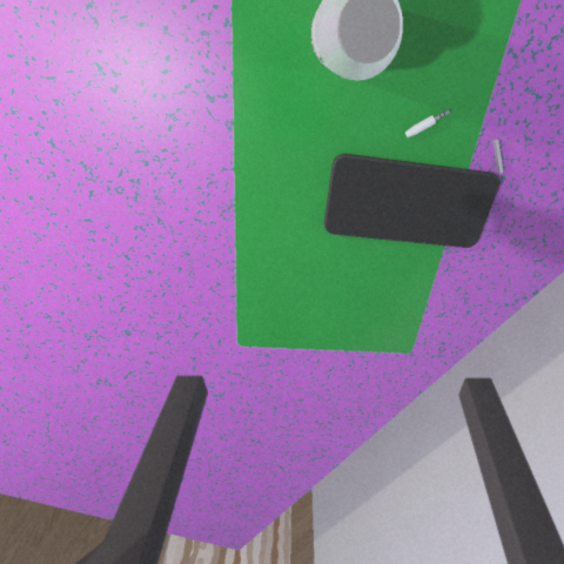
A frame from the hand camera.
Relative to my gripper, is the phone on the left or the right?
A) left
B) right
B
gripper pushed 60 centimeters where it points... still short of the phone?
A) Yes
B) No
B
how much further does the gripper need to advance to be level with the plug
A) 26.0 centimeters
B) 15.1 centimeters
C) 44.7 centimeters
A
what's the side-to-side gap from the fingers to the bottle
right: 1.1 centimeters
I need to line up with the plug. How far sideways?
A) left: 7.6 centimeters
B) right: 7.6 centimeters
B
